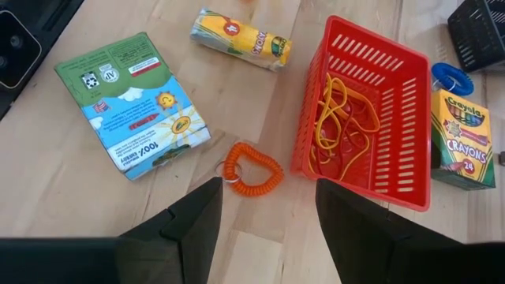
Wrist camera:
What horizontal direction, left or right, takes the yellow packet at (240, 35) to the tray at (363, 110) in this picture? right
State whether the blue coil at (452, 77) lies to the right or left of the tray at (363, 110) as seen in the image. right
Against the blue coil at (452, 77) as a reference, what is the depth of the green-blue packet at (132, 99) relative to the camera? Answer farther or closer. closer
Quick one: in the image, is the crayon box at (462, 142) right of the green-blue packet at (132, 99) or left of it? right
